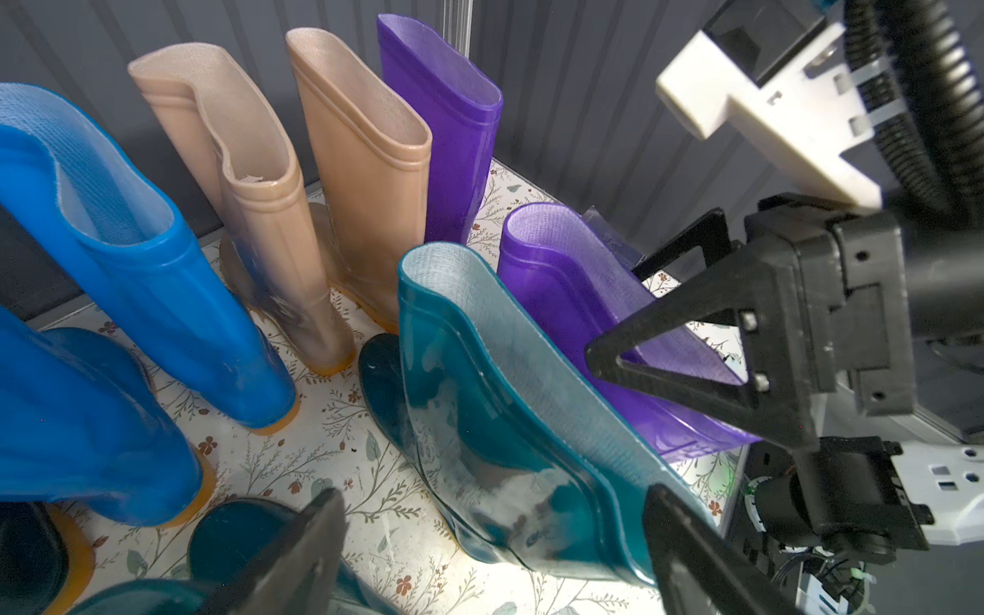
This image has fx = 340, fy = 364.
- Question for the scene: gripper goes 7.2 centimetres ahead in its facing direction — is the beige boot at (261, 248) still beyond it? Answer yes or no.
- yes
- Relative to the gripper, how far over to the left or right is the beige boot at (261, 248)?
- left 6.0 inches
